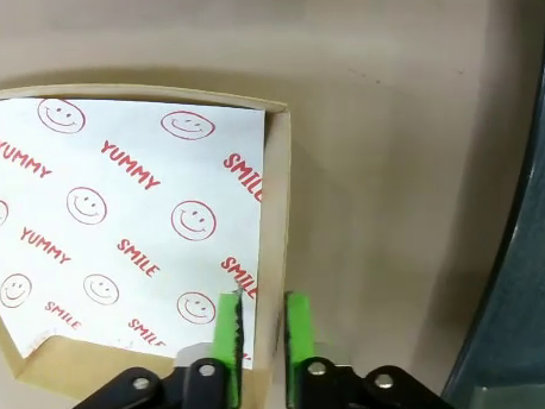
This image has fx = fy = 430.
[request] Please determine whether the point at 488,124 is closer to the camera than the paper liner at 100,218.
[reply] Yes.
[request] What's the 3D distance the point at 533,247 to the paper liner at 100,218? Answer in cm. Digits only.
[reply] 17.4
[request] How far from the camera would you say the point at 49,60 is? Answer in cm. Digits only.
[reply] 14.4
